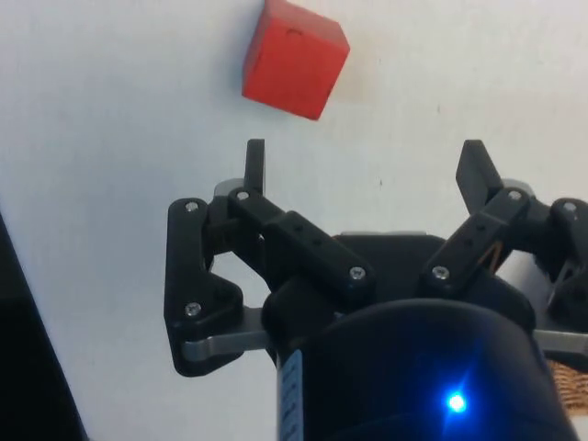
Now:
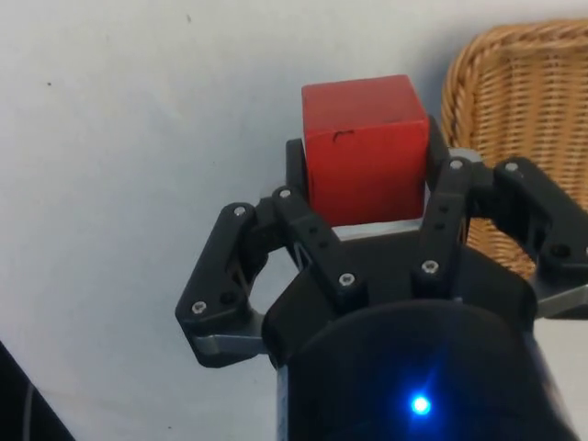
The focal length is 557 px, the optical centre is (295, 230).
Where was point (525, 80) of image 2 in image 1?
out of view
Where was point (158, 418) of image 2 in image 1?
out of view
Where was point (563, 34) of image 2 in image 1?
out of view
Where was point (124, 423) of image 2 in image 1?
out of view
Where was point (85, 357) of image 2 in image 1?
[157, 425]
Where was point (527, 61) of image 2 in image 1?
out of view
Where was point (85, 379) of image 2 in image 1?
out of view
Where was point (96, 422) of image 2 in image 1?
out of view
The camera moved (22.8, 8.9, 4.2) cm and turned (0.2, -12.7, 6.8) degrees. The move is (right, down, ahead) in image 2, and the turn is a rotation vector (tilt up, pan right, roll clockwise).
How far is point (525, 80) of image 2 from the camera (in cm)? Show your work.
Match in image 1: out of view, so can't triangulate
Depth by eye ≈ 37.4 cm
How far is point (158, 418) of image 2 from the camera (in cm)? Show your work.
Match in image 1: out of view, so can't triangulate
Depth by eye ≈ 63.0 cm
